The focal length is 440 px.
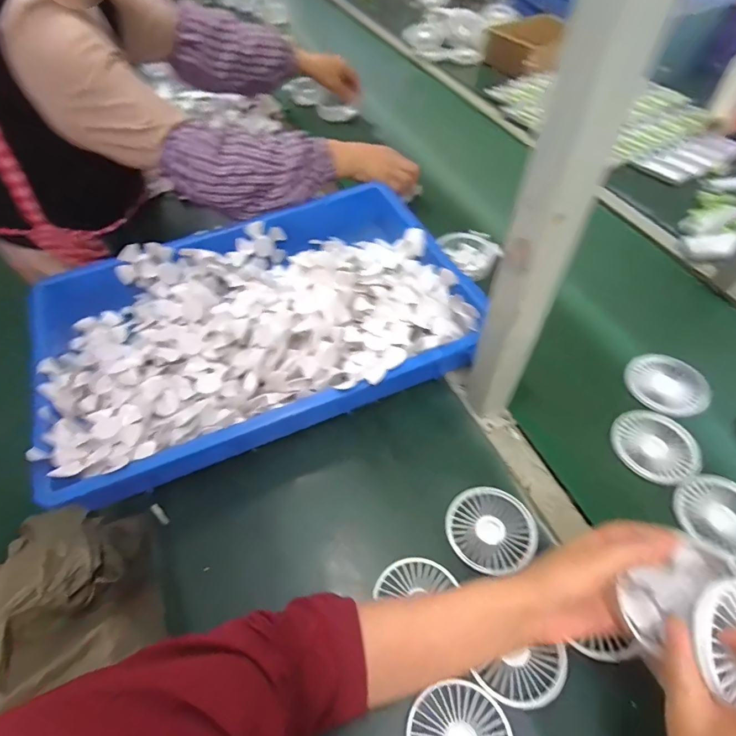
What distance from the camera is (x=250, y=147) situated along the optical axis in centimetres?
68.0

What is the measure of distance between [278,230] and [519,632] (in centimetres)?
62.4

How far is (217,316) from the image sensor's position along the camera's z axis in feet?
1.928

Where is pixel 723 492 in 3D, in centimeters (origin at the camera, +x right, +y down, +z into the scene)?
(38.3, 13.6, 48.6)

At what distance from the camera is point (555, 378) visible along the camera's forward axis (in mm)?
726

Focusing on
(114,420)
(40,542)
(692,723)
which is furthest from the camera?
(40,542)

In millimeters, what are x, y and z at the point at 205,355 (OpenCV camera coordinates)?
(-218, -15, 580)

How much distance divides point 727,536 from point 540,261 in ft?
1.186

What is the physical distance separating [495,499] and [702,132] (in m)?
0.939

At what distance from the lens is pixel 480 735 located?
1.169ft

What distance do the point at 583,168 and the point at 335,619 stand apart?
15.14 inches

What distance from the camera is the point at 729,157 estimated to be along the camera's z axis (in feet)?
3.057

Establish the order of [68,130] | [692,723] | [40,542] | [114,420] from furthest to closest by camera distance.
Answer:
[40,542], [68,130], [114,420], [692,723]

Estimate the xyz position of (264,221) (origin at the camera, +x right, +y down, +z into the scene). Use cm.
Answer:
(-16.3, -22.7, 69.9)

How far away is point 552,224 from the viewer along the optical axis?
346 mm

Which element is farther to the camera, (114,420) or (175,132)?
(175,132)

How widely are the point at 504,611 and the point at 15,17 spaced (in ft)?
2.902

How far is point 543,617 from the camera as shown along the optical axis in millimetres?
323

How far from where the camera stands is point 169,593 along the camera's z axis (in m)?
0.460

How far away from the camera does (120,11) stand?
794 millimetres

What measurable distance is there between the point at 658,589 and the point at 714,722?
3.63 inches

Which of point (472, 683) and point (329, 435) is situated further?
point (329, 435)

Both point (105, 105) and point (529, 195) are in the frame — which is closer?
point (529, 195)
